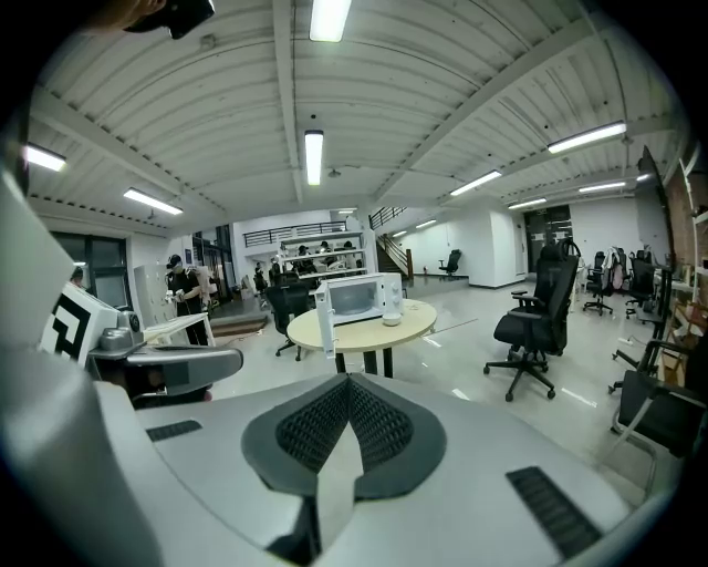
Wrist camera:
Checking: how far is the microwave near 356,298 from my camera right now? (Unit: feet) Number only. 3.9
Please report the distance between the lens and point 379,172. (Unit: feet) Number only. 9.9
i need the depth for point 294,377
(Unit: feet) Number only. 5.8
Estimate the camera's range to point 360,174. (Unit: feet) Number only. 10.1
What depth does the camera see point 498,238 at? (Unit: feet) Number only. 13.6
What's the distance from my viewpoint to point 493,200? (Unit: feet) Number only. 12.9
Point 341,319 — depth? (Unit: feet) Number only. 3.2
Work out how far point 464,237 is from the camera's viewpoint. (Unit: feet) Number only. 16.4
